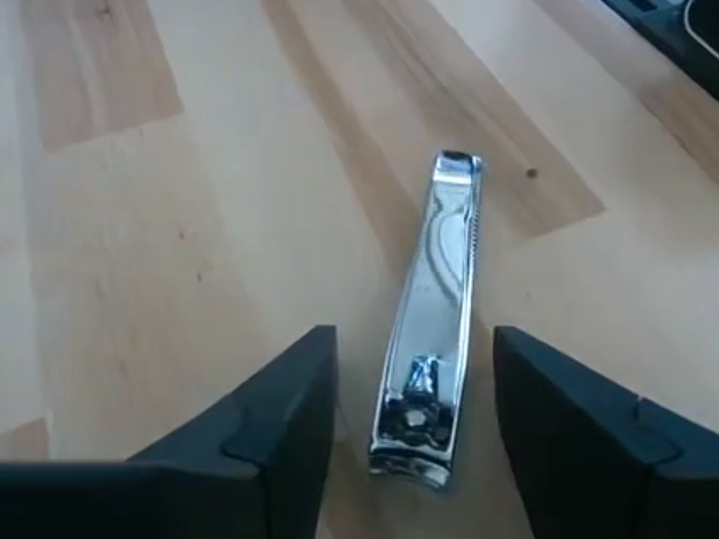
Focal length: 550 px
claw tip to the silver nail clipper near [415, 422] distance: 1.8 cm.
